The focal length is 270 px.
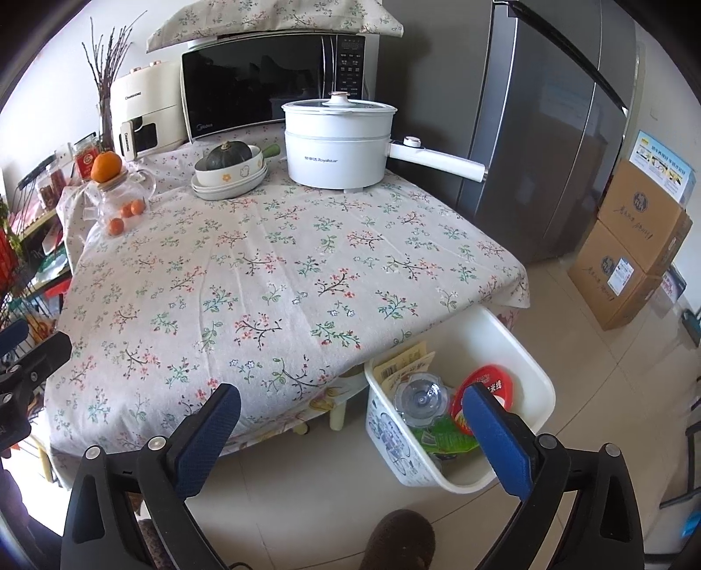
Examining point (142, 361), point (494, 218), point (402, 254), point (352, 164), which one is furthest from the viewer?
point (494, 218)

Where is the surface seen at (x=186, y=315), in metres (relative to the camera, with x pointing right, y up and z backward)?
(-0.208, -0.008, -0.293)

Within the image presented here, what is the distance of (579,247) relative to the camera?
3.097 ft

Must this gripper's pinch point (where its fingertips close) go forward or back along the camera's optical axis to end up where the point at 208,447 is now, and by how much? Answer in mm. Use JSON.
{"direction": "back", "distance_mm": 54}

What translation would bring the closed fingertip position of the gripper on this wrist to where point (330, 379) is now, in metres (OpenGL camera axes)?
(-0.024, -0.036, -0.141)

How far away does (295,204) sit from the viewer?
47.2 centimetres

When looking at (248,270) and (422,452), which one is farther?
(248,270)

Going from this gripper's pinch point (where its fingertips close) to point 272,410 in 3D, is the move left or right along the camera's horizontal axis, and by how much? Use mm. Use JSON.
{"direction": "left", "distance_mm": 84}

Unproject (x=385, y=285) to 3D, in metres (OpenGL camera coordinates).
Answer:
(0.042, 0.029, -0.339)

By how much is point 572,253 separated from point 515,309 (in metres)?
0.989

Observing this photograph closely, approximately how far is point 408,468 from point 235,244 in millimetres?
434

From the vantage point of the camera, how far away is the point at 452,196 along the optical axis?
62.4cm

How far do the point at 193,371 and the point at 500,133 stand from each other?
0.659 m

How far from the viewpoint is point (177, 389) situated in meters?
0.222

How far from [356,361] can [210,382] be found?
151 mm

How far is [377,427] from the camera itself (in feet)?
1.340

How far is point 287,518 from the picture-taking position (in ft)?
1.261

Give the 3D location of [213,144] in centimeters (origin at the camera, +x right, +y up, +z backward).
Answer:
(-36.2, 42.7, -53.8)

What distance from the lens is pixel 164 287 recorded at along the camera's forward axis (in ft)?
1.054

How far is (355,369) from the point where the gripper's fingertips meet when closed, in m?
0.230

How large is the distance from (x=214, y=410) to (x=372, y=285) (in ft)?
0.891

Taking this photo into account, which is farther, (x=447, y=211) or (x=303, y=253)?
(x=447, y=211)

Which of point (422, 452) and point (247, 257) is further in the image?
point (247, 257)

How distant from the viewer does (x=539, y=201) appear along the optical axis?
1.996 feet

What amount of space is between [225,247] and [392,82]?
0.776 m

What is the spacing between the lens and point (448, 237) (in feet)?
1.395

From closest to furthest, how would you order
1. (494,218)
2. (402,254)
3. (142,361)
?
1. (142,361)
2. (402,254)
3. (494,218)
